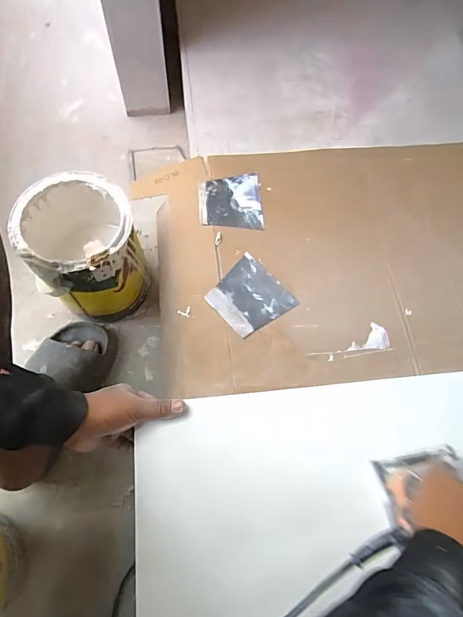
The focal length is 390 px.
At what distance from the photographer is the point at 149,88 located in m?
0.845

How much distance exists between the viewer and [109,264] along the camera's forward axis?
532 millimetres

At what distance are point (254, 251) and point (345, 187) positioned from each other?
8.51 inches

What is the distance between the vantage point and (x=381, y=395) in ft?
1.640

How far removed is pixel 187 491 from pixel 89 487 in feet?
0.740

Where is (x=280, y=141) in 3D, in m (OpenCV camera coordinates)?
(0.088, -0.303, 0.697)

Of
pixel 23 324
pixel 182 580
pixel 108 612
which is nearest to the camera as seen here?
pixel 182 580

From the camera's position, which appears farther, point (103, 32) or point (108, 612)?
point (103, 32)

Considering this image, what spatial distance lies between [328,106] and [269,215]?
0.277m

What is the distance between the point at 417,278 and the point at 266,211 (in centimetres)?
25.8

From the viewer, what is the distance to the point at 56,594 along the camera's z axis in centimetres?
55.0

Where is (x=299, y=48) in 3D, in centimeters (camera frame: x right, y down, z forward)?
(14.8, -56.6, 83.8)

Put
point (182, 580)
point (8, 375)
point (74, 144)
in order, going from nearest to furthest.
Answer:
point (8, 375) < point (182, 580) < point (74, 144)

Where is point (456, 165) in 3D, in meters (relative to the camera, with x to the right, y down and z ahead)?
(0.415, -0.265, 0.712)

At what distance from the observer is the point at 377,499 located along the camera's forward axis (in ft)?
1.438

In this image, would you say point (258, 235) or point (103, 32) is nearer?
point (258, 235)

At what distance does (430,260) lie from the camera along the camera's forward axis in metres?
0.614

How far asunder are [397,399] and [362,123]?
50.6 cm

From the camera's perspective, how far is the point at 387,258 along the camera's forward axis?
61.3 centimetres

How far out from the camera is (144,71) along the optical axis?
815mm

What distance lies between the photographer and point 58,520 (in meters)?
0.583

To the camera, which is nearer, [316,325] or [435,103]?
[316,325]

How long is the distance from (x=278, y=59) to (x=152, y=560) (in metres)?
0.912
